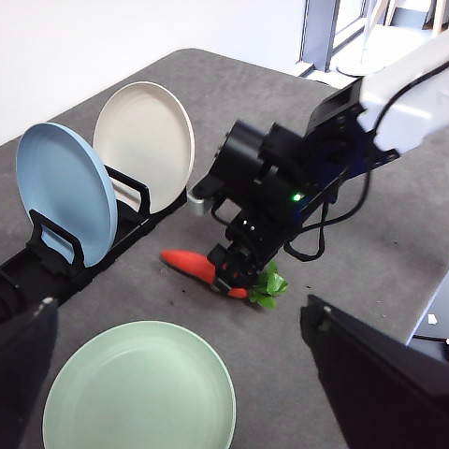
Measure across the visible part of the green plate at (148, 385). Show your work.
Physical size: about 19.8 cm
Opposite edges: (52, 384), (231, 384)
Apparent size = 231 - 52 = 179 px
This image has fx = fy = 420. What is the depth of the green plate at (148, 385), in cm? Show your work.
Distance from the camera = focal length * physical size / apparent size = 420 * 19.8 / 179 = 46.5 cm
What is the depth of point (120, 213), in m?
0.673
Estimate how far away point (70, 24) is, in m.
0.892
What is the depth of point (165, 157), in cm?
66.2
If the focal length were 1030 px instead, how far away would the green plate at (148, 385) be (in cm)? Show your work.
Distance from the camera = focal length * physical size / apparent size = 1030 * 19.8 / 179 = 113.9 cm
